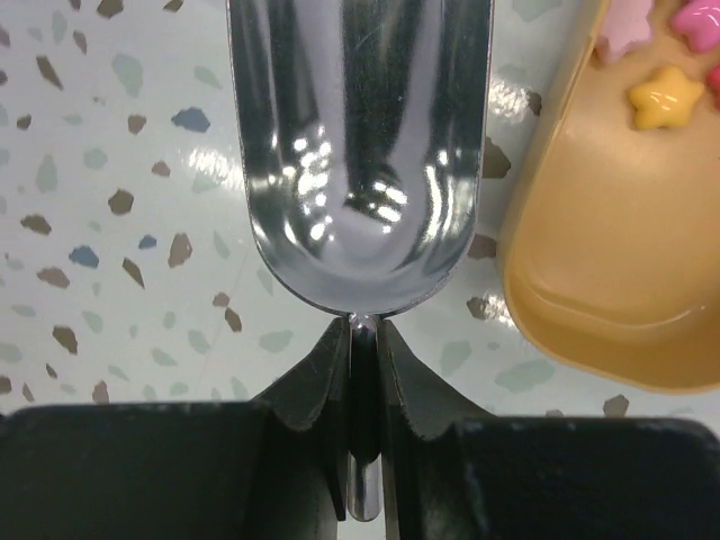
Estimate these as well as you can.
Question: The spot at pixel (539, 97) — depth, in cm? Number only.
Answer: 18.2

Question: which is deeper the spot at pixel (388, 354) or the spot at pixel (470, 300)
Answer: spot at pixel (470, 300)

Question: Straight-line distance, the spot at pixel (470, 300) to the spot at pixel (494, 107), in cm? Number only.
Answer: 8.7

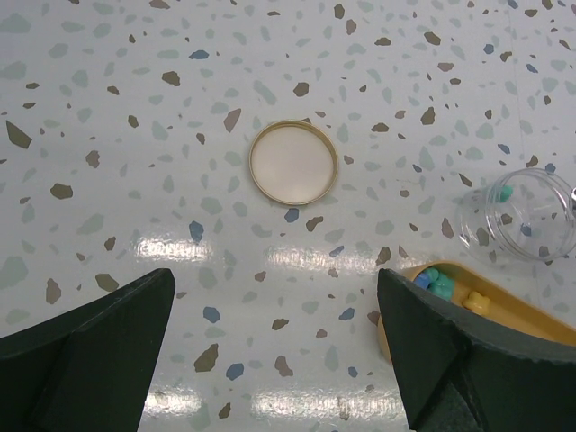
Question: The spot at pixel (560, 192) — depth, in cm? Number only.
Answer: 37.8

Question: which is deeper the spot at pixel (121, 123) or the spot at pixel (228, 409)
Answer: spot at pixel (121, 123)

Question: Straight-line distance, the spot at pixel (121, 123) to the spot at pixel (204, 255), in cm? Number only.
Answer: 14.9

